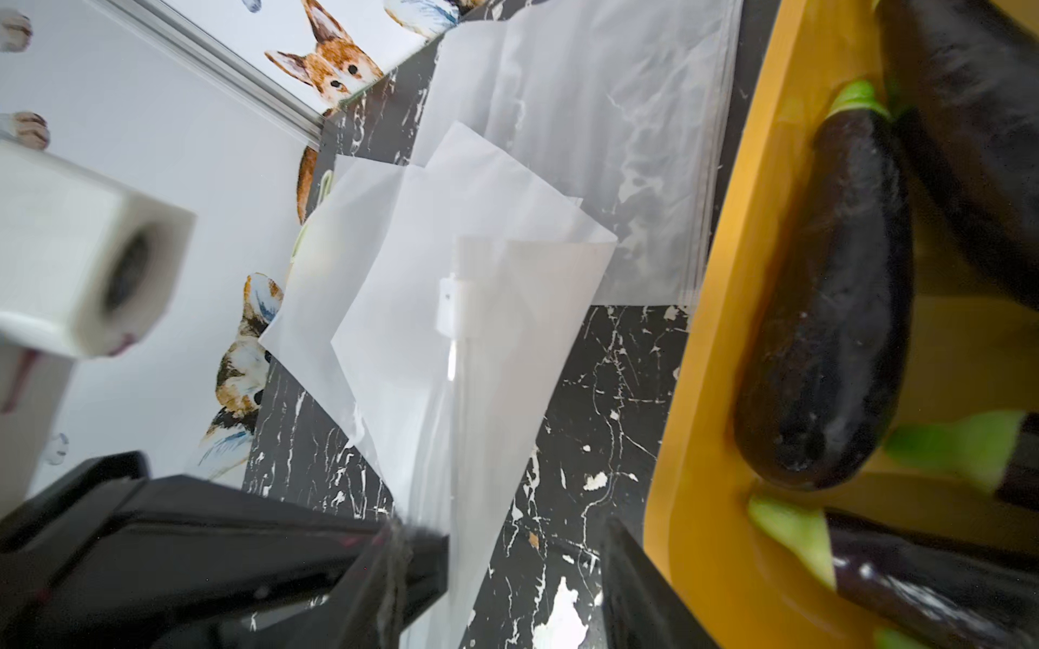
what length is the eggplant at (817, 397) 13.1cm
